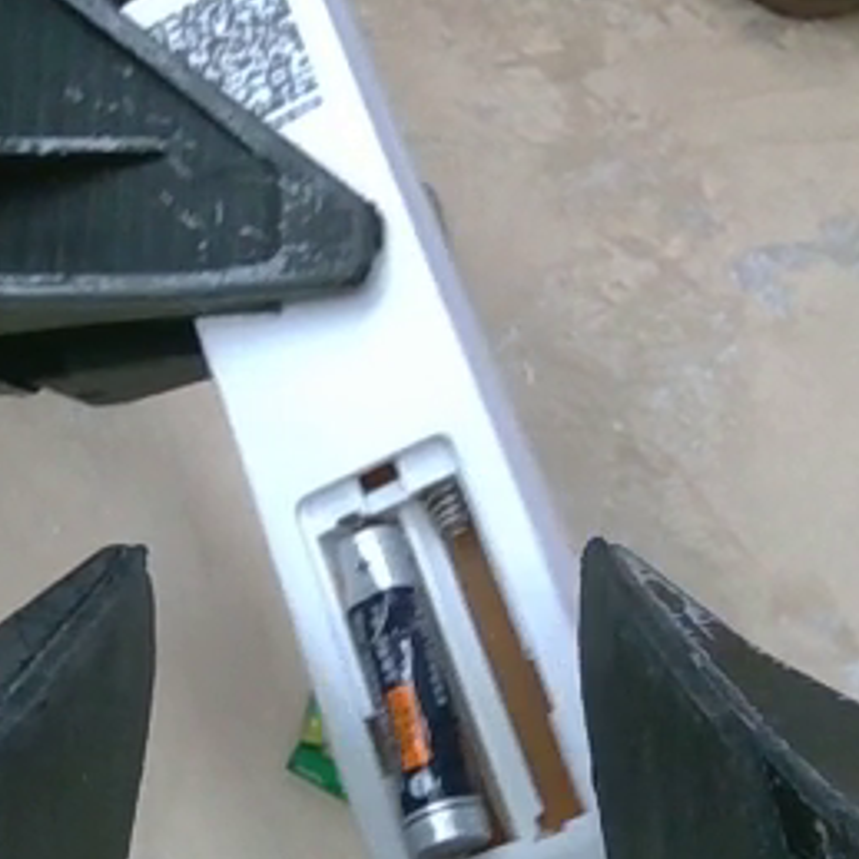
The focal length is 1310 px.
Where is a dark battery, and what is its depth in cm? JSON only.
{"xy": [389, 611], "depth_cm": 16.6}
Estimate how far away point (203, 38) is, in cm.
19.6
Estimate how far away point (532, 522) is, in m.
0.163
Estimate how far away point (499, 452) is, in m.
0.167
